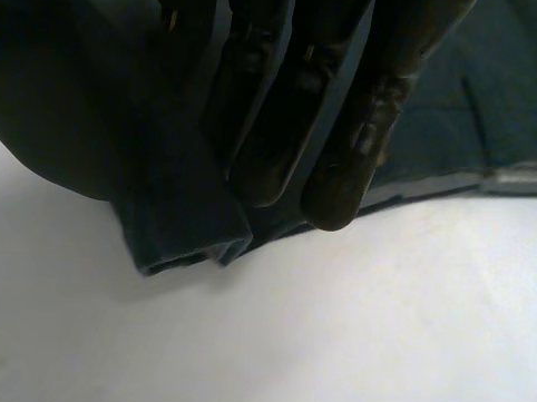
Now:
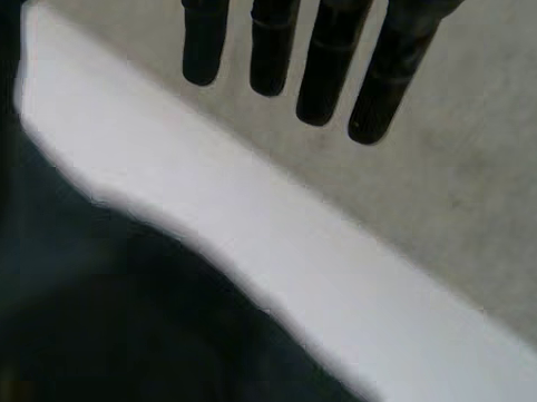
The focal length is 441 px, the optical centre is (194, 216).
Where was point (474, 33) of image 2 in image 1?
out of view
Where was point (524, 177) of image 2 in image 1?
out of view
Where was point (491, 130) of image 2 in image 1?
out of view
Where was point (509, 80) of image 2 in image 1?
out of view
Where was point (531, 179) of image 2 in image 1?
out of view
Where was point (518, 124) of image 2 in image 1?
out of view
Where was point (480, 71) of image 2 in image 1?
out of view
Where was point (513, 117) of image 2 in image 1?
out of view
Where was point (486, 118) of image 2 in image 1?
out of view
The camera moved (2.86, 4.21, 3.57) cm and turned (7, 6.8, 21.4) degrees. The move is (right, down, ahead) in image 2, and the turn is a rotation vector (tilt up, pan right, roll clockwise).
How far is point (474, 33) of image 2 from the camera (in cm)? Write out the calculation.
In image 1: out of view, so can't triangulate
Depth ≈ 55.6 cm
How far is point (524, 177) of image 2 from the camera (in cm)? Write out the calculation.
In image 1: out of view, so can't triangulate
Depth ≈ 57.0 cm
